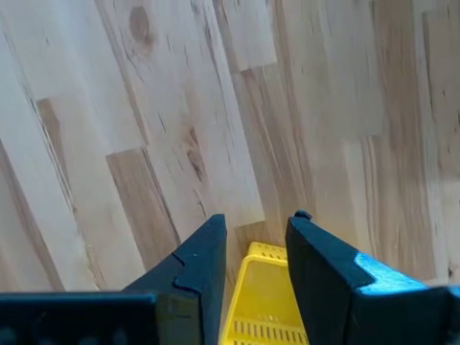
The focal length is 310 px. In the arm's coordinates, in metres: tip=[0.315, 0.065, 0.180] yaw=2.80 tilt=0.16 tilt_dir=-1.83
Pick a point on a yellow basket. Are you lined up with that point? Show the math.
Yellow basket: pixel (263, 321)
Where the gripper would land: (244, 154)
Gap right in the image ≈ 0.023 m
Gap up in the image ≈ -0.184 m
Image right, in the arm's axes = (cos(yaw), sin(yaw)) = (cos(2.80), sin(2.80)) = (-0.942, 0.335)
Image up, in the arm's axes = (-sin(yaw), cos(yaw)) = (-0.335, -0.942)
Move = gap right × image right + gap up × image up = 0.023 × (-0.942, 0.335) + (-0.184) × (-0.335, -0.942) = (0.040, 0.181) m
Target = tip + move = (0.315, 0.065) + (0.040, 0.181) = (0.355, 0.246) m
Distance to move = √(0.040² + 0.181²) = 0.185 m
Lined up (within 0.02 m)? 0.185 ≥ 0.02, so no
